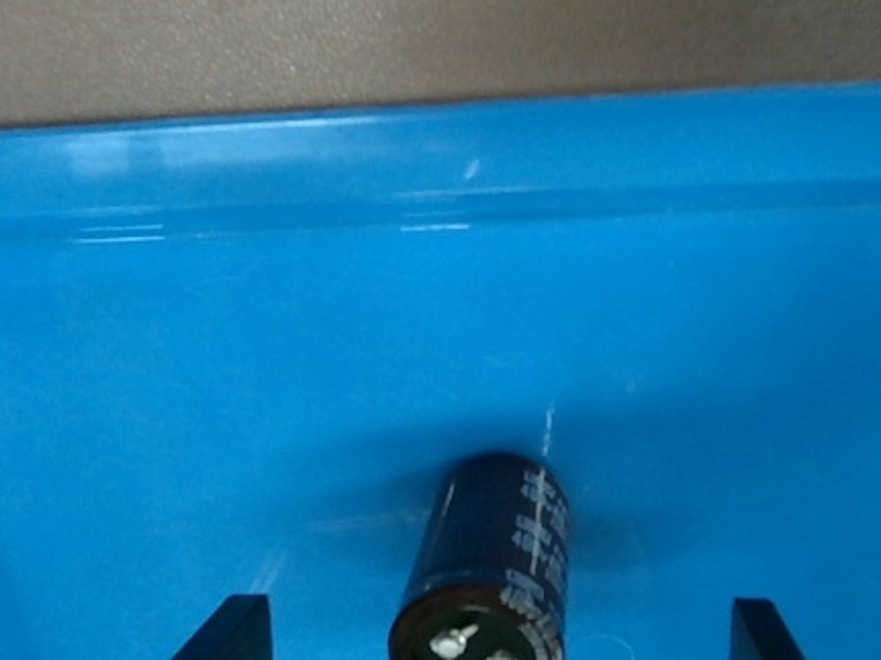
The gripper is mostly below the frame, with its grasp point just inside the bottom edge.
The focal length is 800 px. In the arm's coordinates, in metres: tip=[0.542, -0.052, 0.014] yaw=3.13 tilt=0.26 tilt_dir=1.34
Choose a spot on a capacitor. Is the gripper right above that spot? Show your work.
Capacitor: at (487, 587)
Going straight down, the gripper lands at: (509, 588)
Error right in the image ≈ 0.003 m
Error up in the image ≈ 0.036 m
Image right, in the arm's axes = (cos(yaw), sin(yaw)) = (cos(3.13), sin(3.13)) = (-1.000, 0.012)
Image up, in the arm's axes = (-sin(yaw), cos(yaw)) = (-0.012, -1.000)
Move = error right * image right + error up * image up = 0.003 * (-1.000, 0.012) + 0.036 * (-0.012, -1.000) = (-0.003, -0.036) m
Target = tip + move = (0.542, -0.052) + (-0.003, -0.036) = (0.539, -0.088) m
Length of the move = sqrt((-0.003)^2 + (-0.036)^2) = 0.036 m
Lined up (within 0.02 m)? 0.036 >= 0.02, so no
